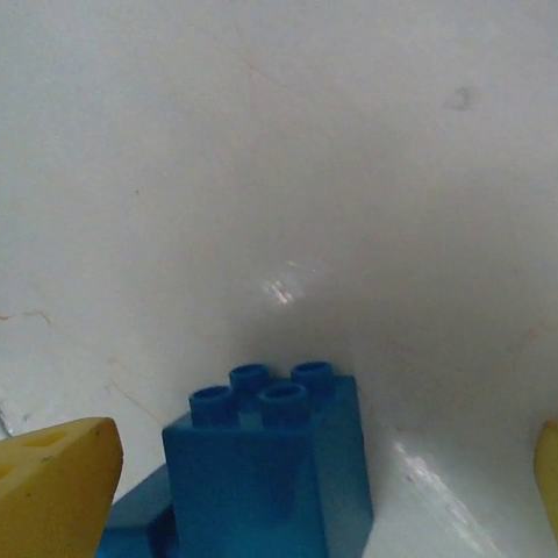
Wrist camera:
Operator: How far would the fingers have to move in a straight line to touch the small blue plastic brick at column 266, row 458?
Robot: 0.017 metres
